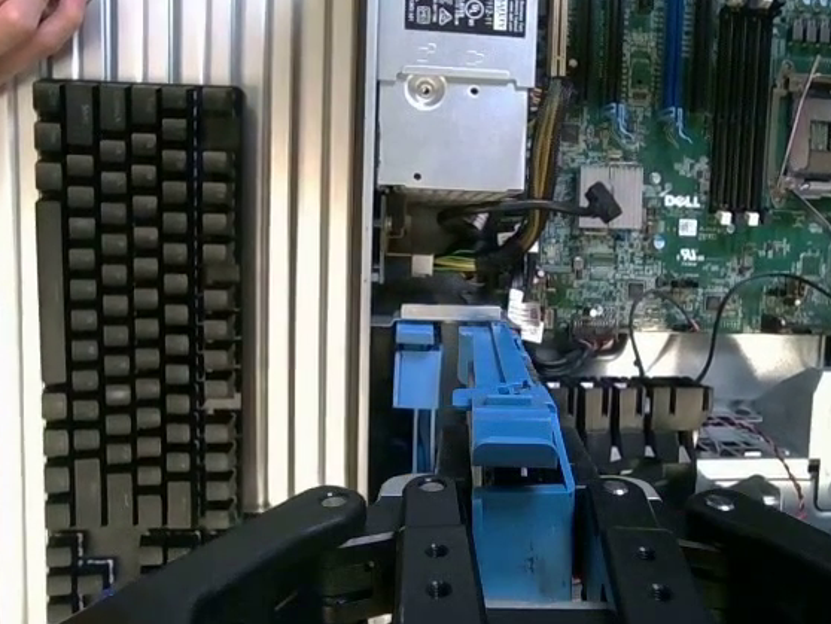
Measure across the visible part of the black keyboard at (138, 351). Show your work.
Physical size ~ 12.2 cm
Endpoints: (40, 351), (240, 351)
Size in pixels = 240 - 40 = 200 px
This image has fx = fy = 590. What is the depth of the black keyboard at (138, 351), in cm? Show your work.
Distance from the camera = focal length * physical size / size in pixels = 590 * 12.2 / 200 = 36.0 cm
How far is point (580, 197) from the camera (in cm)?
39.5
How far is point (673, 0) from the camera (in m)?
0.394
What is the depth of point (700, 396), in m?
0.346
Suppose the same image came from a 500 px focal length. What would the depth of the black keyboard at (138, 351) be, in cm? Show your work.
Distance from the camera = focal length * physical size / size in pixels = 500 * 12.2 / 200 = 30.5 cm
